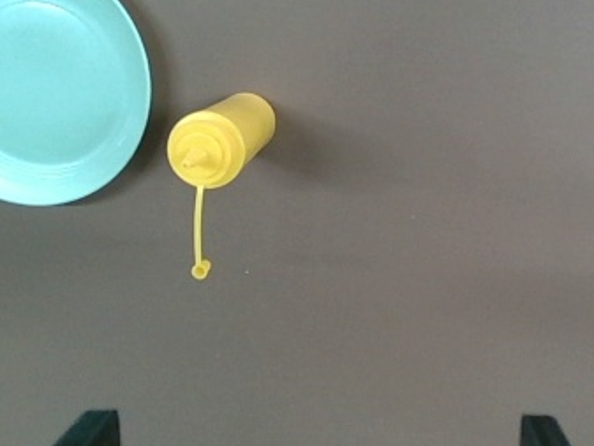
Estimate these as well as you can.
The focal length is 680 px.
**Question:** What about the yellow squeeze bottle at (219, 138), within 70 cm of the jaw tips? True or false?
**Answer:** true

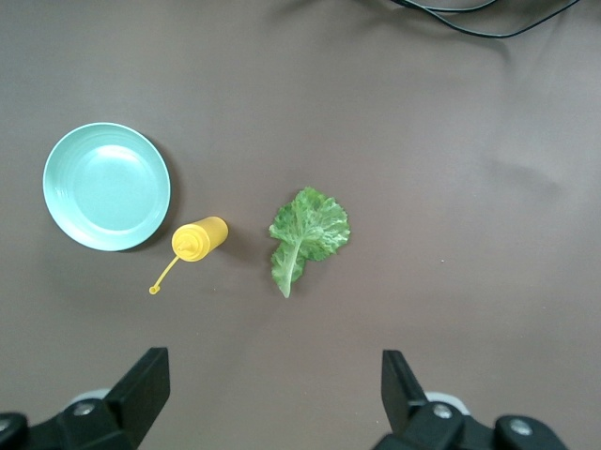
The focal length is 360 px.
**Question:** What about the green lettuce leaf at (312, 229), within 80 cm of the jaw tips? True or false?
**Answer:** true

